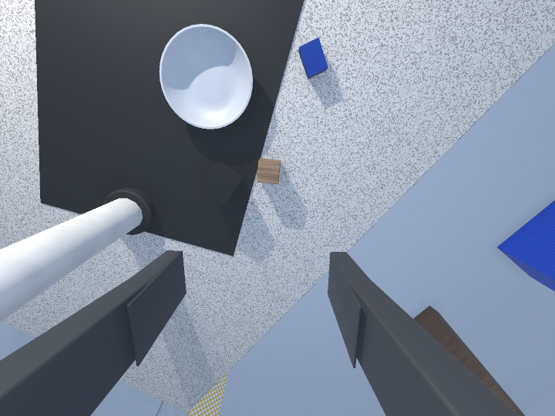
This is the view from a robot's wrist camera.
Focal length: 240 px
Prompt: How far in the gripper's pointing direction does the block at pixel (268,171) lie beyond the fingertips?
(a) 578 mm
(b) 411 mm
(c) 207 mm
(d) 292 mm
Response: d

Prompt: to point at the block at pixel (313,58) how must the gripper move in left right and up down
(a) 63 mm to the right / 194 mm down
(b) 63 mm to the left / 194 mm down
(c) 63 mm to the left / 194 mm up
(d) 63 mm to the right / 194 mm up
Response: d

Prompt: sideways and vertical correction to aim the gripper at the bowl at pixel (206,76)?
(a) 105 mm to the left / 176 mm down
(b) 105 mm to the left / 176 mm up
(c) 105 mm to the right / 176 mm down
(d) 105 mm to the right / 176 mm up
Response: b

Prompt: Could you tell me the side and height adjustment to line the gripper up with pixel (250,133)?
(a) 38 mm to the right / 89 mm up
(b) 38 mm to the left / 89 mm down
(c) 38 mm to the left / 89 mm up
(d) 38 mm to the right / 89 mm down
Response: c

